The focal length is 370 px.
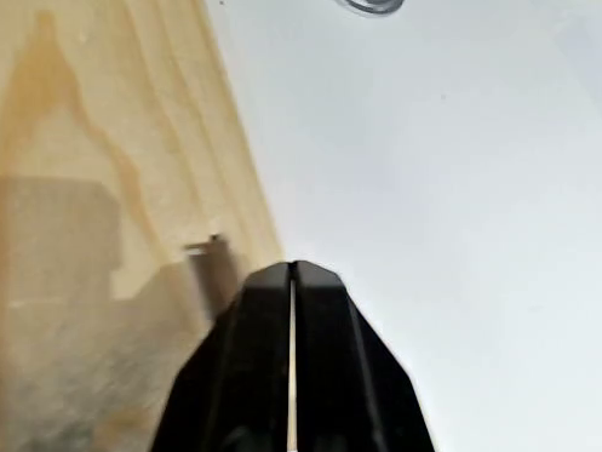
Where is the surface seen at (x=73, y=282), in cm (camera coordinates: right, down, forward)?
(-7.0, 1.8, 10.9)

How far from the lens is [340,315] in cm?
7.2

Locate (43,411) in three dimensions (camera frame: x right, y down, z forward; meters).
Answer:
(-0.072, 0.052, 0.095)

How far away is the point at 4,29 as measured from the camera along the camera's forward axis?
0.127m

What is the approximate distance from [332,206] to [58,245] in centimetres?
10.3

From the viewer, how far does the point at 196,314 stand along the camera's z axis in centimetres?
12.1

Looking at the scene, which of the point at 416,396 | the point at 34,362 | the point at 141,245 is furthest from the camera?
the point at 141,245

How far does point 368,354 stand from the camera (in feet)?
0.214

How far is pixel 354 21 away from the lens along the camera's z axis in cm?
19.6

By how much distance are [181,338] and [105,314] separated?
0.95 inches

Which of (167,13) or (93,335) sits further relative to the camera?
(167,13)

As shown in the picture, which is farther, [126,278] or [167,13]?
[167,13]

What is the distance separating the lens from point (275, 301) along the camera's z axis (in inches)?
2.92

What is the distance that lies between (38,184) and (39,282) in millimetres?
32

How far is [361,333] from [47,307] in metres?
0.094

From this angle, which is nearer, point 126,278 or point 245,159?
point 126,278

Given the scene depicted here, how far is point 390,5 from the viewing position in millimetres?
207

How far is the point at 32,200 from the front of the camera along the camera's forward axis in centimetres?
11.3

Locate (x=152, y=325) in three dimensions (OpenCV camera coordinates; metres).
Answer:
(-0.048, 0.032, 0.114)

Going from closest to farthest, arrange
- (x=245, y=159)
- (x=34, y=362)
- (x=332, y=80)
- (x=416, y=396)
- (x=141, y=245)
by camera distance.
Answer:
(x=416, y=396) < (x=34, y=362) < (x=141, y=245) < (x=245, y=159) < (x=332, y=80)

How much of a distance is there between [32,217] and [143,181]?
0.116 ft

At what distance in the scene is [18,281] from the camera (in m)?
0.104
